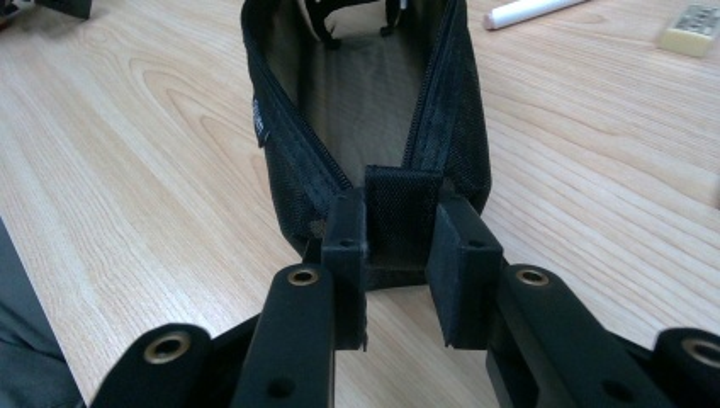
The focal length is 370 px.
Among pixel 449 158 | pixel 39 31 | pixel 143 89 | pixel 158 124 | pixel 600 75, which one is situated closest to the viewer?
pixel 449 158

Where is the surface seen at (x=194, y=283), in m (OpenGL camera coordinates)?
(-0.078, -0.038, -0.174)

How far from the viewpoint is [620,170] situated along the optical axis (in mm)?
175

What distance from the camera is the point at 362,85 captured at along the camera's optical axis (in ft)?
0.766

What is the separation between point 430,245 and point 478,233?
2.0 cm

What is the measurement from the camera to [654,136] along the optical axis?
0.183 metres

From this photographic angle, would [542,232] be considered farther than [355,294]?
Yes

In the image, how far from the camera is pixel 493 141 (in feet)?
0.644

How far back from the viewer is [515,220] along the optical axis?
6.64 inches

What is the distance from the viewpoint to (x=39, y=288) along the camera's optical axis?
18.5cm

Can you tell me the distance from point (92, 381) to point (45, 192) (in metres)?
0.135

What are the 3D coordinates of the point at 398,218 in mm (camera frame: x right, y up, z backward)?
(10, -4, -93)

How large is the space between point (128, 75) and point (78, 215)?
0.439 feet

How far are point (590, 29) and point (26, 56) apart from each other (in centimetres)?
46.0

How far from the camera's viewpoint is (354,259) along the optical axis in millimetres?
73

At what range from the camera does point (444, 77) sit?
0.373ft

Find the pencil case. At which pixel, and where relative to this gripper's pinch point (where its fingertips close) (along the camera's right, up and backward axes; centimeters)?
[374,102], offset (0.0, 6.8, -11.2)

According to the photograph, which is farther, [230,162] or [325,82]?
[325,82]

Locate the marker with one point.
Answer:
[532,11]
